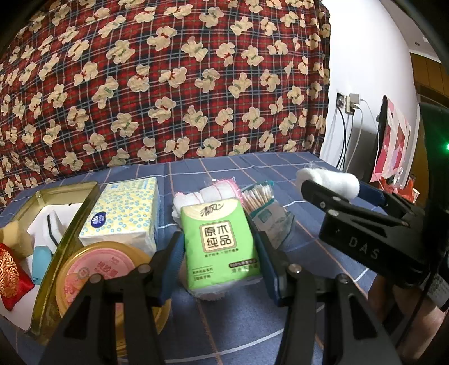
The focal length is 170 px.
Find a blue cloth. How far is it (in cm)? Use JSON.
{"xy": [239, 328], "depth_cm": 11.7}
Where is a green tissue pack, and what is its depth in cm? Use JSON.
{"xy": [222, 256], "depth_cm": 10.2}
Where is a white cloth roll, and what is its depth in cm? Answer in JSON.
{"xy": [345, 184], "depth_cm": 14.1}
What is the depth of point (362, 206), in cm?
29.0
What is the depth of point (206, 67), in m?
0.376
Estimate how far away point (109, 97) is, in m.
0.321
